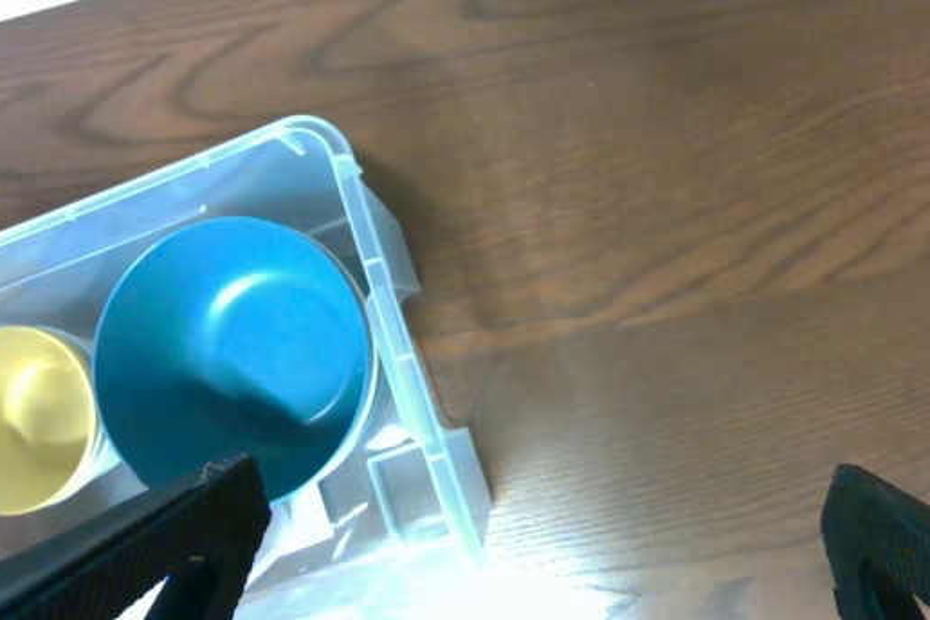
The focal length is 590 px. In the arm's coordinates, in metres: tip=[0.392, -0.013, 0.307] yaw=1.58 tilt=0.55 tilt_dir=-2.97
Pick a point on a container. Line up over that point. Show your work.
Container: at (386, 527)
Spot straight below the gripper: (580, 394)
Offset right in the image: about -0.137 m
Offset up in the image: about -0.096 m
Image right, in the arm's axes = (cos(yaw), sin(yaw)) = (cos(1.58), sin(1.58)) = (-0.009, 1.000)
Image up, in the arm's axes = (-sin(yaw), cos(yaw)) = (-1.000, -0.009)
Move = offset right * image right + offset up * image up = -0.137 * (-0.009, 1.000) + (-0.096) * (-1.000, -0.009) = (0.097, -0.136) m
Target = tip + move = (0.392, -0.013) + (0.097, -0.136) = (0.489, -0.149) m
Distance to move = sqrt(0.097^2 + (-0.136)^2) = 0.167 m
Lined up already (within 0.02 m)? 0.167 >= 0.02, so no
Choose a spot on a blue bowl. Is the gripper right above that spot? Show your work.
Blue bowl: at (235, 355)
Spot straight below the gripper: (580, 394)
Offset right in the image: about -0.233 m
Offset up in the image: about 0.023 m
Image right, in the arm's axes = (cos(yaw), sin(yaw)) = (cos(1.58), sin(1.58)) = (-0.009, 1.000)
Image up, in the arm's axes = (-sin(yaw), cos(yaw)) = (-1.000, -0.009)
Move = offset right * image right + offset up * image up = -0.233 * (-0.009, 1.000) + 0.023 * (-1.000, -0.009) = (-0.021, -0.233) m
Target = tip + move = (0.392, -0.013) + (-0.021, -0.233) = (0.371, -0.246) m
Distance to move = sqrt((-0.021)^2 + (-0.233)^2) = 0.234 m
Lined up (within 0.02 m)? 0.234 >= 0.02, so no
